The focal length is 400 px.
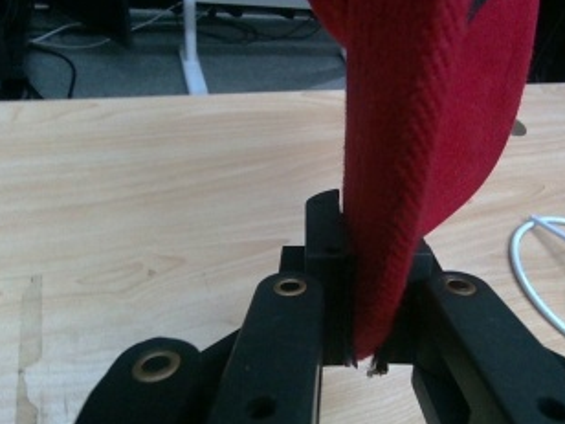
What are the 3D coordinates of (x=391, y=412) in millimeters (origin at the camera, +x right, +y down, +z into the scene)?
(59, 108, 210)

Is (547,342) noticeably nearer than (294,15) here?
Yes

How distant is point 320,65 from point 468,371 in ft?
6.178

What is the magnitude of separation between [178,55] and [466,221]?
1.605 metres

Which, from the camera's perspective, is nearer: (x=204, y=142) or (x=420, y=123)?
(x=420, y=123)

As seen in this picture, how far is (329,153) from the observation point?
0.361m

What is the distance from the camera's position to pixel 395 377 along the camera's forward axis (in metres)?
0.224

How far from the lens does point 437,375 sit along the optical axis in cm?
7.3

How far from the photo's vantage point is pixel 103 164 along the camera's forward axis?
31.2 cm

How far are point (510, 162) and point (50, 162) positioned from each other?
0.417 m

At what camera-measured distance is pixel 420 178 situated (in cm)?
6.4

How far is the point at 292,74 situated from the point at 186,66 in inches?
17.31

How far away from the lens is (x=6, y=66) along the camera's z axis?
1255 millimetres

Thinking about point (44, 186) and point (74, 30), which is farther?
point (74, 30)

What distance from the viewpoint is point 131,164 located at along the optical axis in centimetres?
31.5

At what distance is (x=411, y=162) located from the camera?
6.3cm

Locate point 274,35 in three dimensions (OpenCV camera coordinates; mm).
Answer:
(-37, -861, 1949)

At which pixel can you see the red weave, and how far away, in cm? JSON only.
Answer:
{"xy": [433, 129], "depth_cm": 6.0}
